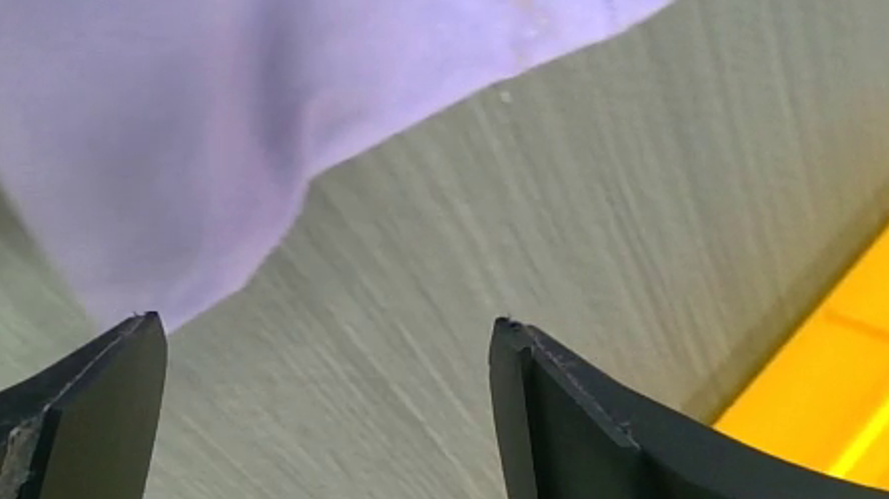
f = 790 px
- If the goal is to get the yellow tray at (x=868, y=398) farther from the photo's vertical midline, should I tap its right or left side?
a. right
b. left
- b.
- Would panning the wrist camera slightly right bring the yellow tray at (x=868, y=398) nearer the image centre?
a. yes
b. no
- a.
